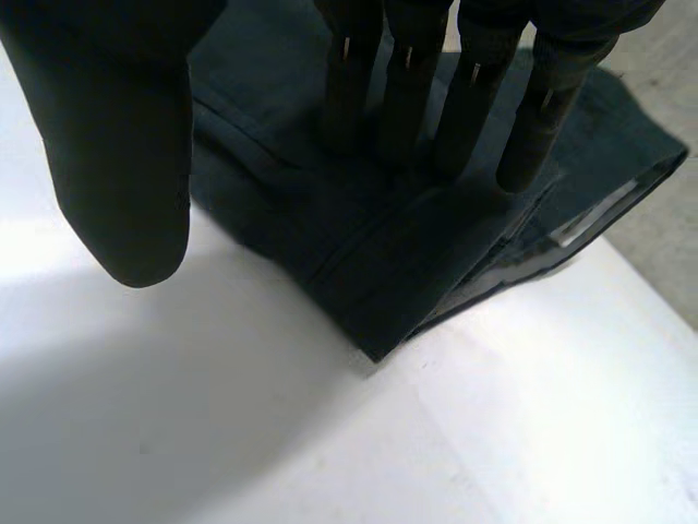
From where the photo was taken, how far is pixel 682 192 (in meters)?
0.537

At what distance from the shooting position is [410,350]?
258 millimetres

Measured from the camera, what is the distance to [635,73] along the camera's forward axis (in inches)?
21.60

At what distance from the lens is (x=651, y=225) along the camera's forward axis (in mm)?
563

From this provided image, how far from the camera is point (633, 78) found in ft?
1.808

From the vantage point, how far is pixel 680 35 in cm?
51.5

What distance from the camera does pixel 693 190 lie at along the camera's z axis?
1.738 feet

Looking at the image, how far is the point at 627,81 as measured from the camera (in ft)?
1.822

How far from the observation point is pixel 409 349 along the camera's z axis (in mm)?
258
